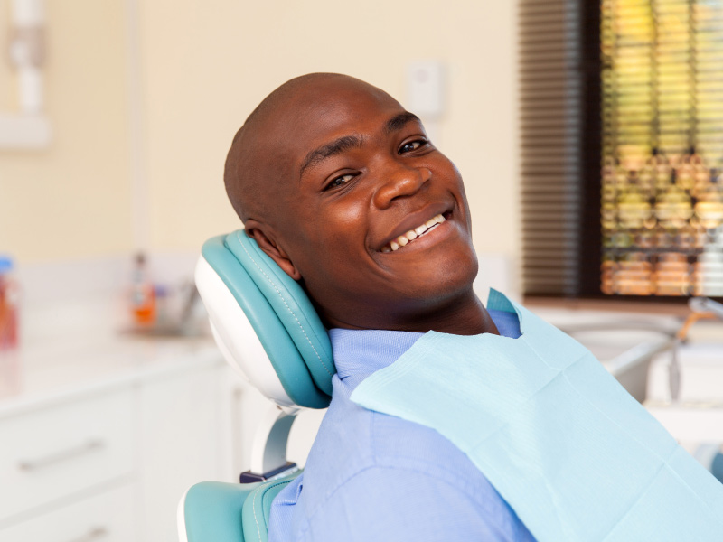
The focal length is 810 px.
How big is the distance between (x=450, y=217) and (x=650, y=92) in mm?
1473

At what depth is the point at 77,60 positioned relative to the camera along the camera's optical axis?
2566mm

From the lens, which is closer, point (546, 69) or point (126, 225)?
point (546, 69)

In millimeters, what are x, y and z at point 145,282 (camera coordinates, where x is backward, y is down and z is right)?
(-2635, 37, -705)

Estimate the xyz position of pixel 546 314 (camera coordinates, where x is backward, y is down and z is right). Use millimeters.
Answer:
(-2275, 123, 520)

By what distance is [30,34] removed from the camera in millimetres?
2332

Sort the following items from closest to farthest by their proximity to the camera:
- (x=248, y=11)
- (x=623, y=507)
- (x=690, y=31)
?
(x=623, y=507)
(x=690, y=31)
(x=248, y=11)

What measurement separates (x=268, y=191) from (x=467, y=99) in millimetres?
1465

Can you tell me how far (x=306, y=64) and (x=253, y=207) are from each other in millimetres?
1588

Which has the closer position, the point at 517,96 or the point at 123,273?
the point at 517,96

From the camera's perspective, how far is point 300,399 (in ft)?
3.12

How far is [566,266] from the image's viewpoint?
2.32 metres

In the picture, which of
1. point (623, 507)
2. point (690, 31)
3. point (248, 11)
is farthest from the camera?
point (248, 11)

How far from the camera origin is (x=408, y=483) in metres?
0.68

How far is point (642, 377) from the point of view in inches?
70.7

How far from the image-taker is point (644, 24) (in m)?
2.19

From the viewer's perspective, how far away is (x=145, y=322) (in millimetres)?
2605

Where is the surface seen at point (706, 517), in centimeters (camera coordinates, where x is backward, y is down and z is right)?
(-88, 27, 38)

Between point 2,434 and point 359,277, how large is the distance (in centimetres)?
109

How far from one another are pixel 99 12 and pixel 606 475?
238 centimetres

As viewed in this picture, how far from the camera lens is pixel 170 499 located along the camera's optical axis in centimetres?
214

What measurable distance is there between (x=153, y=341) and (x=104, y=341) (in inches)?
6.0
